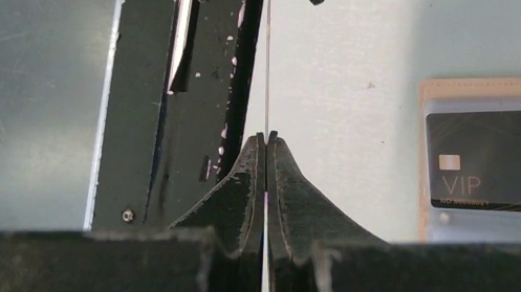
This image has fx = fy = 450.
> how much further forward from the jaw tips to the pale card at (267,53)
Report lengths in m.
0.146 m
